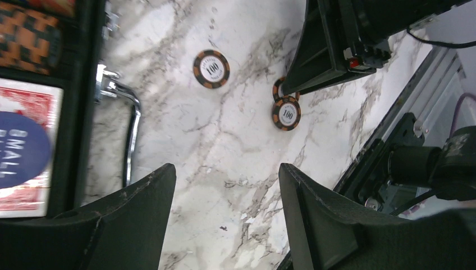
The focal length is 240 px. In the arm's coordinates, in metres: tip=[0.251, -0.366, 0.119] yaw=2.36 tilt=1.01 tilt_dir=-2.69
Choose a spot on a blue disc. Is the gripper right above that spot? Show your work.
Blue disc: pixel (25, 144)
Spot straight below the gripper: (182, 162)
Error right in the image ≈ -0.113 m
Error up in the image ≈ 0.015 m
Image right, in the arm's axes = (cos(yaw), sin(yaw)) = (cos(2.36), sin(2.36)) = (-0.710, 0.704)
Image up, in the arm's axes = (-sin(yaw), cos(yaw)) = (-0.704, -0.710)
Move = error right · image right + error up · image up = -0.113 · (-0.710, 0.704) + 0.015 · (-0.704, -0.710) = (0.070, -0.090) m
Target = tip + move = (0.251, -0.366) + (0.070, -0.090) = (0.321, -0.456) m
Distance to move = √(0.070² + (-0.090)²) = 0.114 m
Lined up (within 0.02 m)? 0.114 ≥ 0.02, so no
